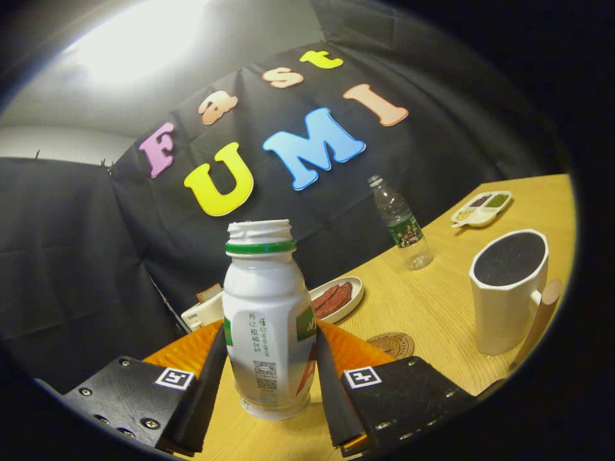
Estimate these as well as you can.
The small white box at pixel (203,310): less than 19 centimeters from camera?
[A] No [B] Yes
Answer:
[A] No
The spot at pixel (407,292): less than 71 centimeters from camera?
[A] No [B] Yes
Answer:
[B] Yes
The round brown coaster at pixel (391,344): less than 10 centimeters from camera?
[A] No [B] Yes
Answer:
[A] No
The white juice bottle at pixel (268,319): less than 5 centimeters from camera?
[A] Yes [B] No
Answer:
[B] No
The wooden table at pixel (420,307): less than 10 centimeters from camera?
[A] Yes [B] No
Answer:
[B] No
